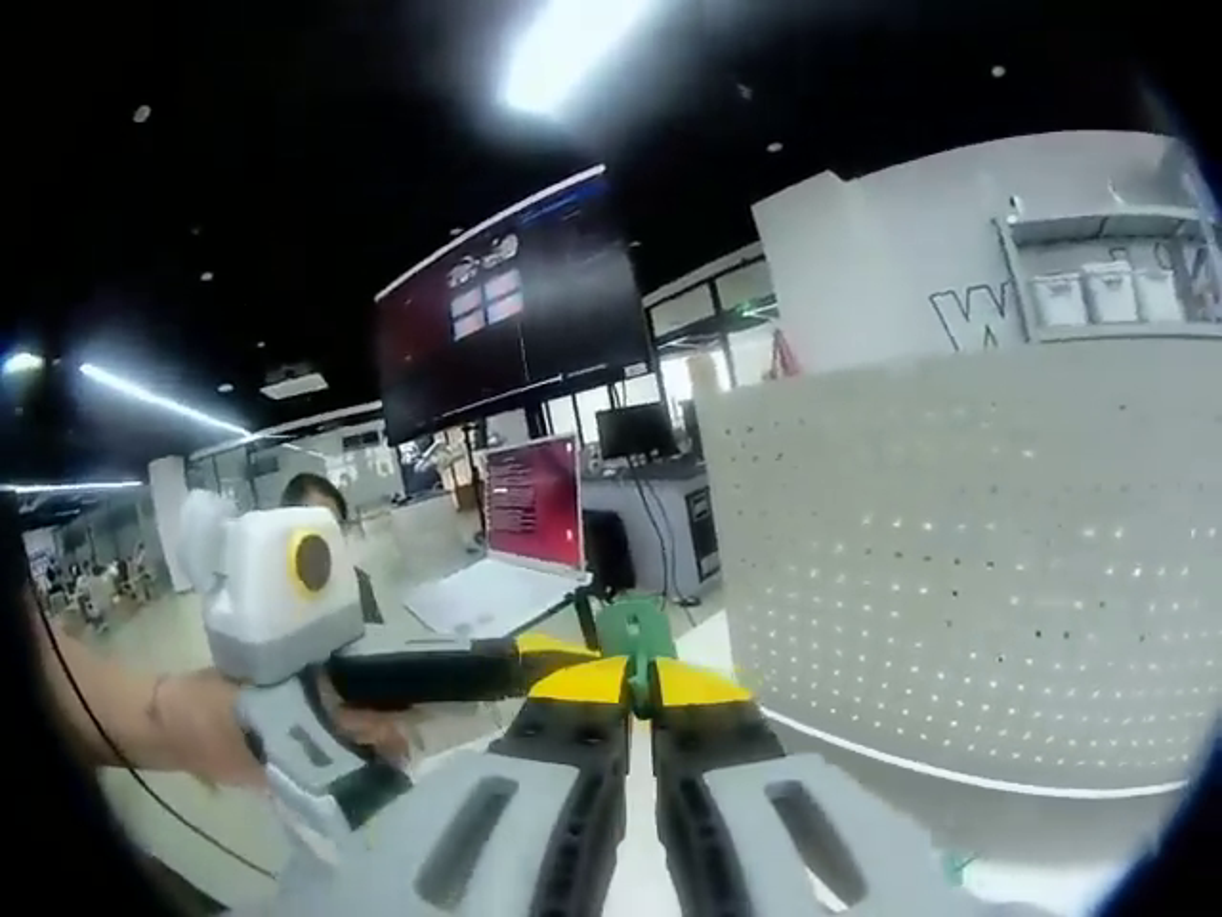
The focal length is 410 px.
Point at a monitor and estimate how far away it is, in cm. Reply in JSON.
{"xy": [634, 430], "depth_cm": 303.1}
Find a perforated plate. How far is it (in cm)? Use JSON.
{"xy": [974, 543], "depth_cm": 20.1}
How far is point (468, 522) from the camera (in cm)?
425.1
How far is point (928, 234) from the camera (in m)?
1.748
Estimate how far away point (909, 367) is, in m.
0.220
